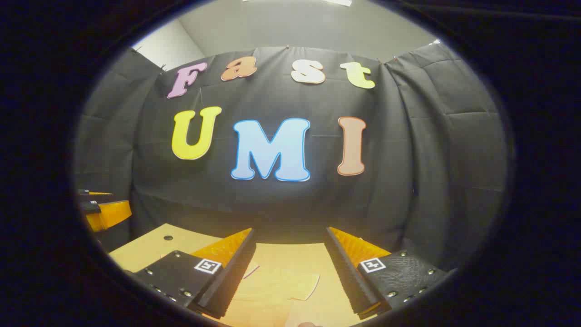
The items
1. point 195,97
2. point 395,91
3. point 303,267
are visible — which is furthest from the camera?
point 395,91

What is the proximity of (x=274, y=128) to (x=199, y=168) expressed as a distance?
43.4 cm

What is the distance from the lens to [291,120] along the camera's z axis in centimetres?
67.2

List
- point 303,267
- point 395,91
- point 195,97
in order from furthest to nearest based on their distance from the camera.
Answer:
point 395,91 > point 195,97 > point 303,267

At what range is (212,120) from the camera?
652 millimetres

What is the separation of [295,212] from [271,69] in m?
0.922

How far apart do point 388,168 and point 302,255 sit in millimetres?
651

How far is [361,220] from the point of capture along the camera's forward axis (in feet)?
2.157

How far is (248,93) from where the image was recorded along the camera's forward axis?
0.678m

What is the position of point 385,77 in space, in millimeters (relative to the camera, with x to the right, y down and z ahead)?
(702, -752, 709)

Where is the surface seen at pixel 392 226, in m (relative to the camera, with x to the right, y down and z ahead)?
(0.581, 0.388, 0.620)

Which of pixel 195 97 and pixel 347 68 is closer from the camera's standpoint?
pixel 195 97

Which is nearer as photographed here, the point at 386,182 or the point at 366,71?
the point at 386,182

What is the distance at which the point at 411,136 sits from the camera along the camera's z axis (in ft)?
2.151

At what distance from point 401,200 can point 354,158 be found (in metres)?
0.411

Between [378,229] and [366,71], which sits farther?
[366,71]

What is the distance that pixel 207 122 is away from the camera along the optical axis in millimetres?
645

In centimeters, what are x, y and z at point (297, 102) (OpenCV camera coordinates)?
(3.3, -37.9, 68.4)

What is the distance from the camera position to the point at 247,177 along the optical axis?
64.2 cm

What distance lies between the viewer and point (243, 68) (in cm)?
69.3

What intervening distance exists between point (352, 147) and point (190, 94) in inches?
39.54

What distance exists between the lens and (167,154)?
57.5cm

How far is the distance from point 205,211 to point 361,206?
0.792m
